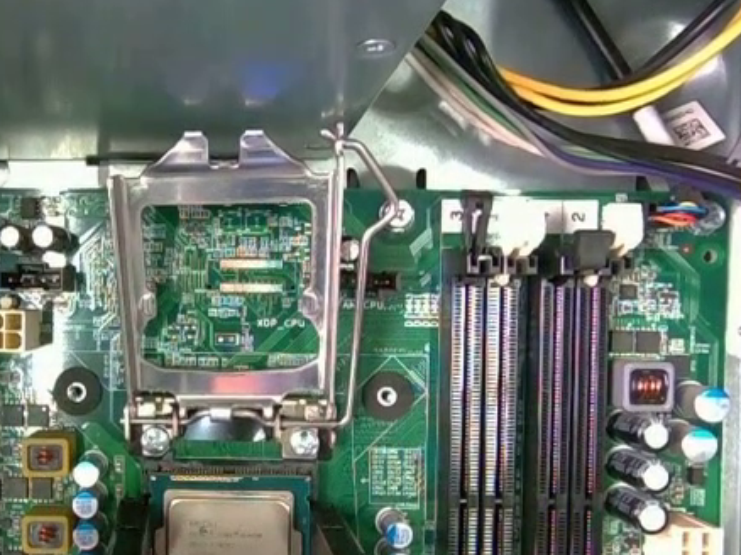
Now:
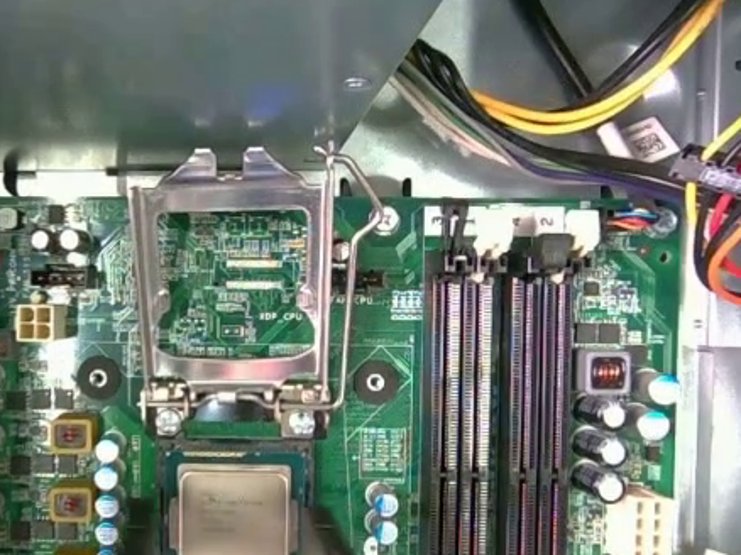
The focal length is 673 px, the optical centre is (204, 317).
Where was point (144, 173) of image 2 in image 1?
[129, 162]
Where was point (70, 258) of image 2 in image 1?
[45, 257]
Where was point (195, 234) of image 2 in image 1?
[185, 230]
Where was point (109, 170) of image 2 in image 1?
[89, 158]
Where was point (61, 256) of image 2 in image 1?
[35, 255]
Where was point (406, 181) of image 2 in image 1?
[420, 172]
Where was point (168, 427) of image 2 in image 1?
[155, 446]
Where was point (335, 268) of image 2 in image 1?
[343, 268]
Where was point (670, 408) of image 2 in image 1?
[717, 426]
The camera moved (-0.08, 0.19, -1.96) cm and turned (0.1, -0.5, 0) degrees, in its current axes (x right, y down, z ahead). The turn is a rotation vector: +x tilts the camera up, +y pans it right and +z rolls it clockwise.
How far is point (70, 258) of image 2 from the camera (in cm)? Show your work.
Match in image 1: (45, 257)
Lens distortion: small
Corrected for the turn = (45, 257) rotated by (-0.1, 0.5, 0) degrees = (51, 258)
Shift in x = 51 - 70 = -19 px
Pixels from centre = 51 - 204 = -153 px
Depth = (focal length · move right - pixels from centre · move ahead) / shift = (673 · (-0.08) - (-153) · (-1.96)) / (-19) = (-53.84 - 299.88) / (-19) = -353.72 / (-19) = 18.6 cm
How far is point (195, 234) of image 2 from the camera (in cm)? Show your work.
Match in image 1: (185, 230)
Lens distortion: small
Corrected for the turn = (185, 230) rotated by (-0.1, 0.5, 0) degrees = (191, 231)
Shift in x = 191 - 195 = -4 px, too small to triangulate
Estimated depth ≈ 18.1 cm
